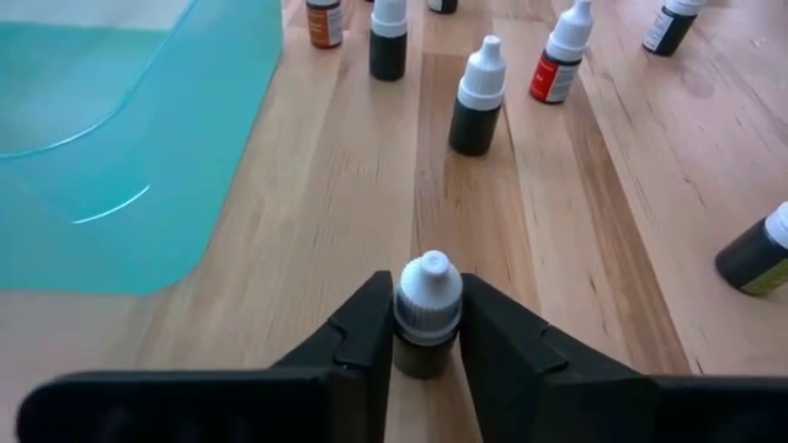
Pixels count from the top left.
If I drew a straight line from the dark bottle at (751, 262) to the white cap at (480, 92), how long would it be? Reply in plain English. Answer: The white cap at (480, 92) lies at a distance from the dark bottle at (751, 262) of about 4 in.
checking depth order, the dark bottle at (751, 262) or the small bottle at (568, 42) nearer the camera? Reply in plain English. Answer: Between the small bottle at (568, 42) and the dark bottle at (751, 262), the nearer to the camera turns out to be the dark bottle.
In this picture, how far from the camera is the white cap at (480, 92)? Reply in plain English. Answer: In this image, the depth of the white cap at (480, 92) is roughly 6 in.
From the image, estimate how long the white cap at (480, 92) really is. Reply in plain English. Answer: Based on the photo, the length of the white cap at (480, 92) is estimated at 1 in.
